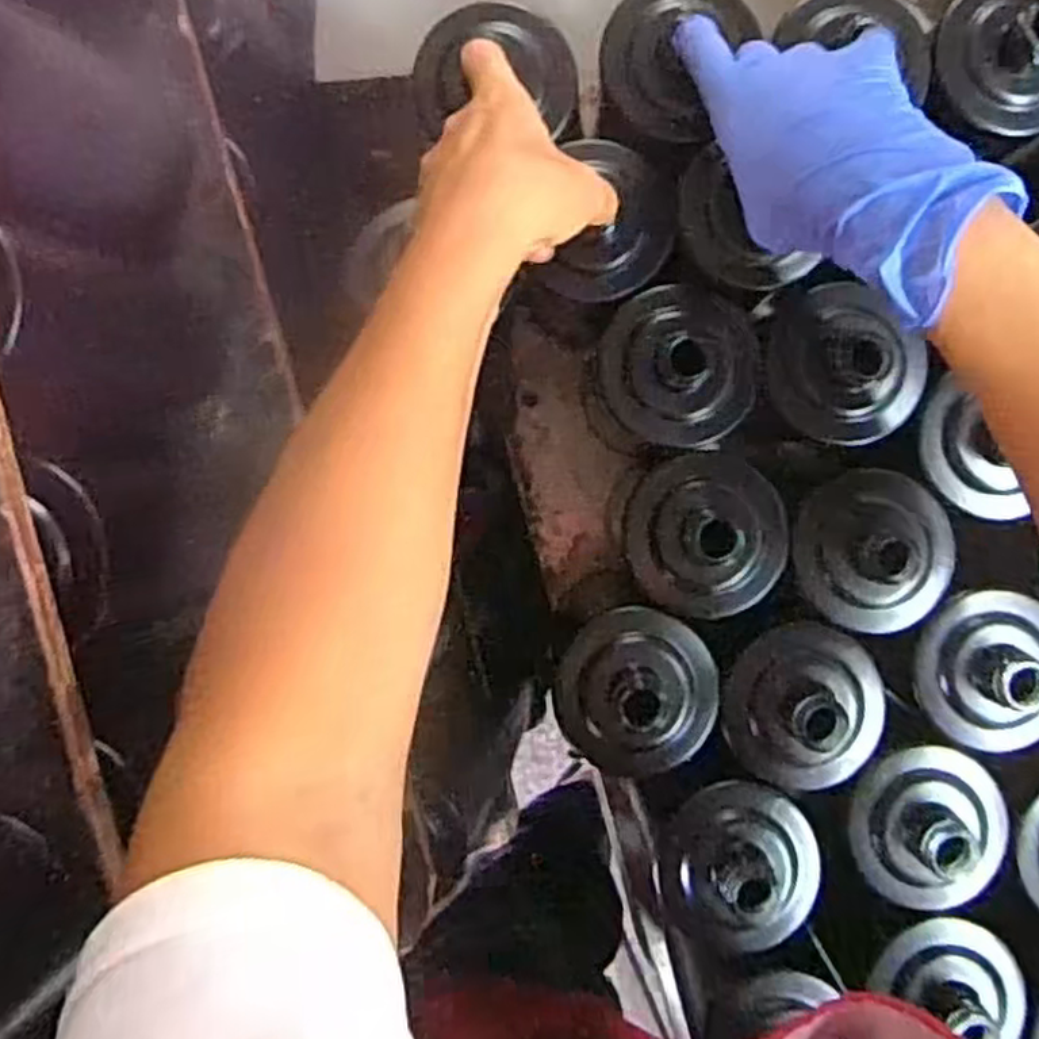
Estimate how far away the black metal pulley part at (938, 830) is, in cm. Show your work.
Opposite edges: (927, 746), (927, 914)
Real span ≈ 7.9 cm
Span in pixels = 914 − 746 = 168 px
Focal length ≈ 930 px
Distance from the camera = focal length × real span ÷ span in pixels = 930 × 7.9 ÷ 168 = 43.7 cm
